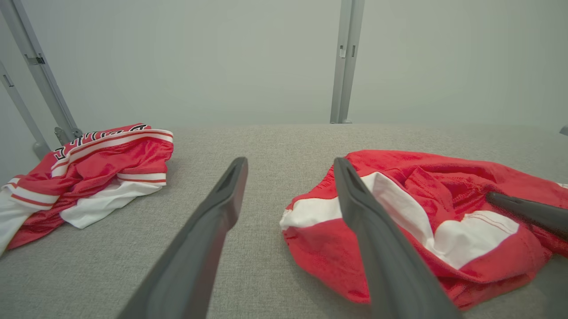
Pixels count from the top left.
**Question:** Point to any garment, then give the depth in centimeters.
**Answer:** (444, 186), 23 centimetres

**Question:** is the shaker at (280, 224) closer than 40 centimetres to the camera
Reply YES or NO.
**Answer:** Not in the image.

